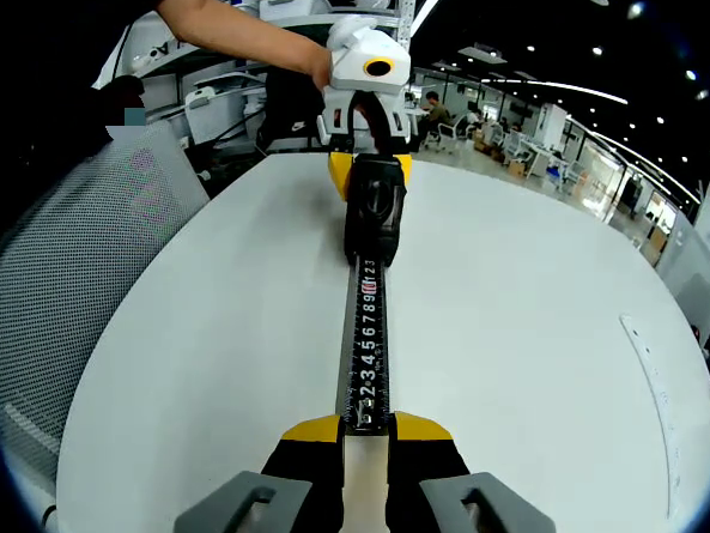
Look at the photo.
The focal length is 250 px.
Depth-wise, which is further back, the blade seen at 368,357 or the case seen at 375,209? the case
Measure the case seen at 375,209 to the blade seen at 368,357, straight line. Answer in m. 0.111 meters
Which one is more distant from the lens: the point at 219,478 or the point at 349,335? the point at 349,335
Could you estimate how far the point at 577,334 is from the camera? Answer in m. 0.169 meters
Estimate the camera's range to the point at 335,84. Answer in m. 0.216 meters
